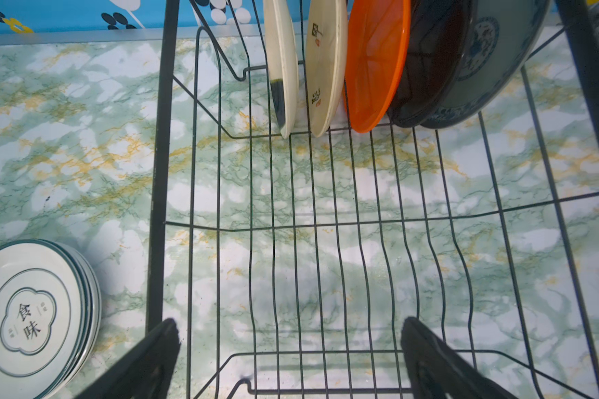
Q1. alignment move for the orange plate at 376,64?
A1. Right by 9.2 cm; up by 10.0 cm.

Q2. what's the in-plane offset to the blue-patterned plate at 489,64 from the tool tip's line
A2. Right by 18.3 cm; up by 9.9 cm.

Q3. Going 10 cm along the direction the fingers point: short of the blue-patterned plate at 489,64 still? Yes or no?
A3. Yes.

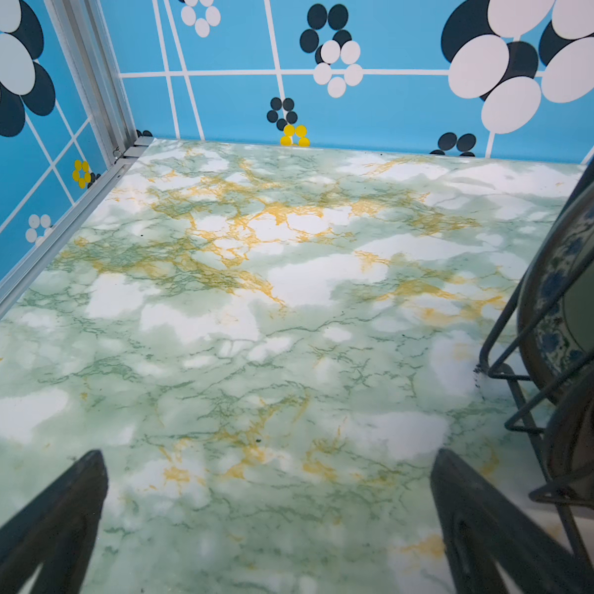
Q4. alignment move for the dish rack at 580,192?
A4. Right by 13.4 cm; up by 5.5 cm.

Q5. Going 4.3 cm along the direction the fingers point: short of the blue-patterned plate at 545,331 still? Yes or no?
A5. Yes.

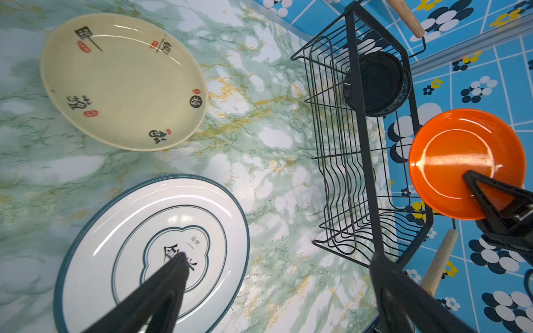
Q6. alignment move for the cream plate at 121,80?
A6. Left by 18.8 cm; up by 6.3 cm.

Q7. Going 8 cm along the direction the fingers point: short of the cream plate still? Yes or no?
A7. Yes.

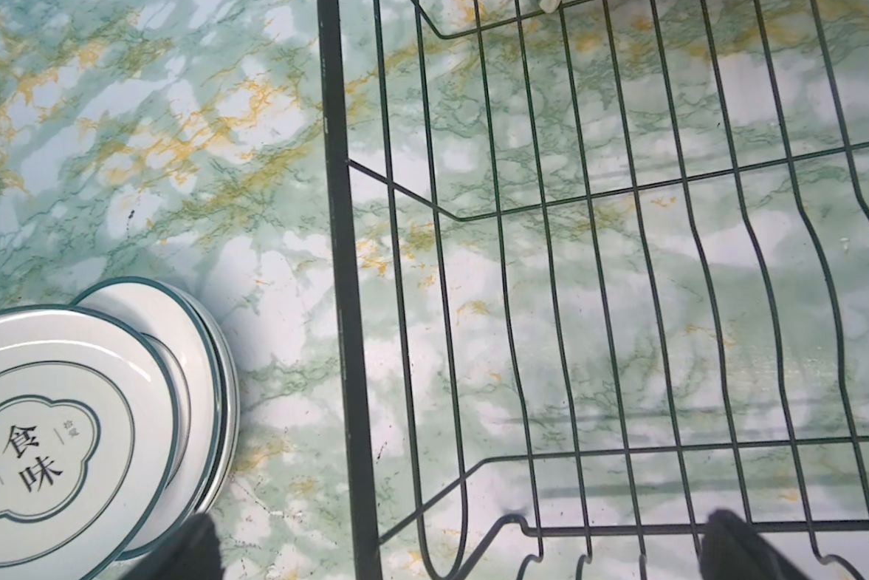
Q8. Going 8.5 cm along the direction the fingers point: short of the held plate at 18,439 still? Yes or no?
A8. Yes.

